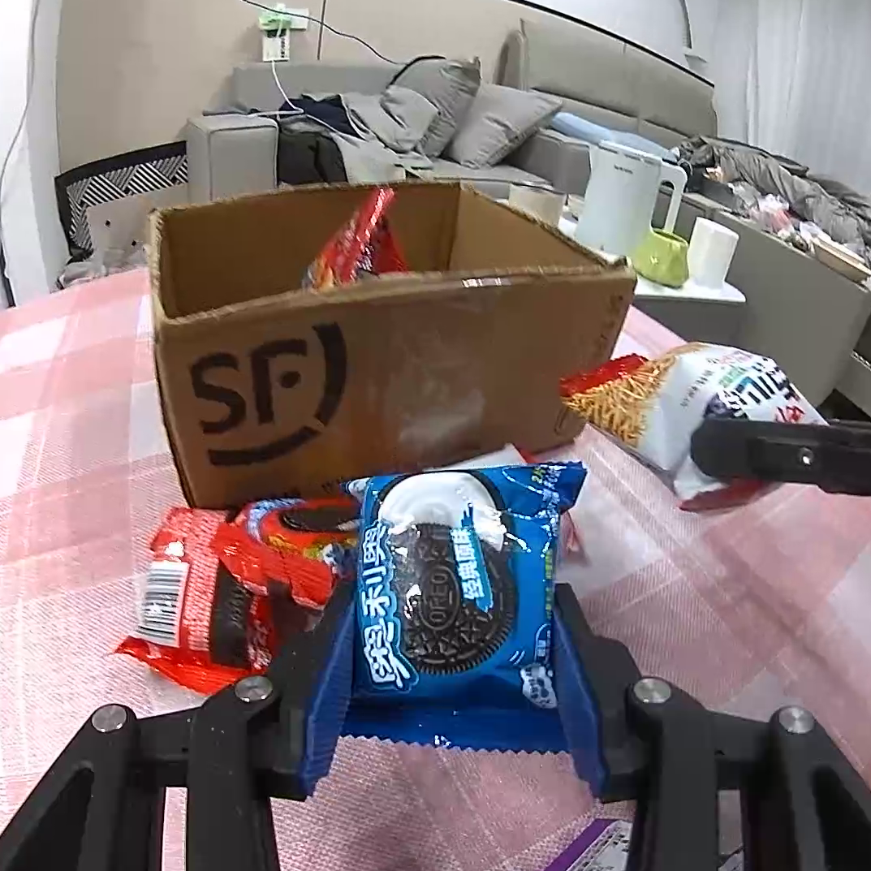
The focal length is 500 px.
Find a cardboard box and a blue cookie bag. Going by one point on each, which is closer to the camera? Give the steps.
Cardboard box: pixel (289, 390), depth ≈ 18.6 cm
Blue cookie bag: pixel (456, 547), depth ≈ 11.1 cm
Depths: 11.1 < 18.6
Closer: blue cookie bag
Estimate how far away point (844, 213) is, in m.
1.79
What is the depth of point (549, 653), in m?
0.10
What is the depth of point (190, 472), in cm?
18.7
